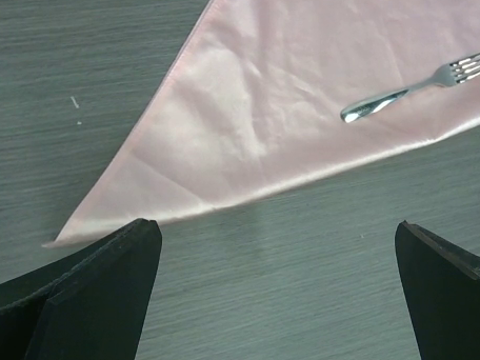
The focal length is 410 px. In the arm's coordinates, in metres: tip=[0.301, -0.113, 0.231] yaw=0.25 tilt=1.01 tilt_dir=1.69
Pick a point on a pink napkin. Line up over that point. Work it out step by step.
Pink napkin: at (325, 17)
Going straight down, the gripper lands at: (228, 230)
Gap right in the picture: about 0.089 m
Gap up in the picture: about 0.202 m
Picture right, in the arm's axes = (cos(yaw), sin(yaw)) = (cos(0.25), sin(0.25)) = (0.969, 0.247)
Picture up, in the arm's axes = (-sin(yaw), cos(yaw)) = (-0.247, 0.969)
Move = gap right * picture right + gap up * picture up = 0.089 * (0.969, 0.247) + 0.202 * (-0.247, 0.969) = (0.036, 0.218) m
Target = tip + move = (0.301, -0.113) + (0.036, 0.218) = (0.337, 0.105) m
Length of the move = sqrt(0.036^2 + 0.218^2) = 0.221 m
Lined up before moving (within 0.02 m)? 0.221 >= 0.02, so no
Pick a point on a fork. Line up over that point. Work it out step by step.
Fork: at (459, 72)
Going straight down, the gripper lands at: (228, 230)
Gap right in the picture: about 0.230 m
Gap up in the picture: about 0.159 m
Picture right, in the arm's axes = (cos(yaw), sin(yaw)) = (cos(0.25), sin(0.25)) = (0.969, 0.247)
Picture up, in the arm's axes = (-sin(yaw), cos(yaw)) = (-0.247, 0.969)
Move = gap right * picture right + gap up * picture up = 0.230 * (0.969, 0.247) + 0.159 * (-0.247, 0.969) = (0.184, 0.211) m
Target = tip + move = (0.301, -0.113) + (0.184, 0.211) = (0.485, 0.098) m
Length of the move = sqrt(0.184^2 + 0.211^2) = 0.280 m
Lined up before moving (within 0.02 m)? 0.280 >= 0.02, so no
